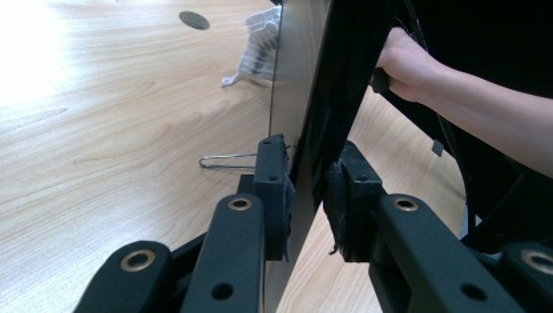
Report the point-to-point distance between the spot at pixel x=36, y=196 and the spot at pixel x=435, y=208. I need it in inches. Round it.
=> 19 inches
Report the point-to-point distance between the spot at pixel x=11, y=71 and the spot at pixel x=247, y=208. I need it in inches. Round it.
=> 13 inches
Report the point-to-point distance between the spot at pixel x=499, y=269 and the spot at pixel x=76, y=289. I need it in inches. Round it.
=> 9 inches
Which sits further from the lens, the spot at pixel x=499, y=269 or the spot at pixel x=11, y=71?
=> the spot at pixel x=11, y=71
